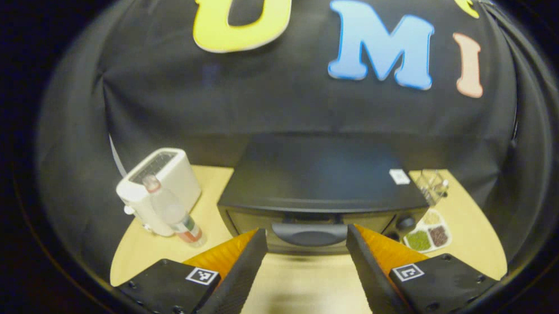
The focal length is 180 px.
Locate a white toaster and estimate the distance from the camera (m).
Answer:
(179, 181), 0.421 m

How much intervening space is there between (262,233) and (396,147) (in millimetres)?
642

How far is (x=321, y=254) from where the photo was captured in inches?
12.66

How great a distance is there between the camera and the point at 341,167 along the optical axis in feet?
1.013

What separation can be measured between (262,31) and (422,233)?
78.2 cm

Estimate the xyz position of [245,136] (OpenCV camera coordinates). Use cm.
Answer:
(-12.0, -8.0, 62.5)

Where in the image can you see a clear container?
[431, 186]

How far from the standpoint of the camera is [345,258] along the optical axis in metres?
0.311

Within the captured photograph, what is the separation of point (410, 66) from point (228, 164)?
80.1 centimetres

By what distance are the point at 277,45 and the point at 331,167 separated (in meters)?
0.427

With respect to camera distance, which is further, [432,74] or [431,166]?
[431,166]

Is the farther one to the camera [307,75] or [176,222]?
[307,75]

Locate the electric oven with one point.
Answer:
[318, 181]

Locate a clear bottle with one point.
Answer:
[172, 210]

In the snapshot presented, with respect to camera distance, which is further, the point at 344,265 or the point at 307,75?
the point at 307,75

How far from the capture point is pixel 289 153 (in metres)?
0.362

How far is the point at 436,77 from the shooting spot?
1.301 ft

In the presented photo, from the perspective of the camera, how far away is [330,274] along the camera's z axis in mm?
280

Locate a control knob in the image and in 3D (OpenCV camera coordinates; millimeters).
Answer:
(405,222), at (193, 120, 214)

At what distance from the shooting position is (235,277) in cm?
7.7

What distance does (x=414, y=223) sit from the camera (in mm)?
210

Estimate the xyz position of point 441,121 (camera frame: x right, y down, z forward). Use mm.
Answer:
(637, -156, 481)

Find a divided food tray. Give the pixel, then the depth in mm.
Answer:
(429, 234), 299 mm
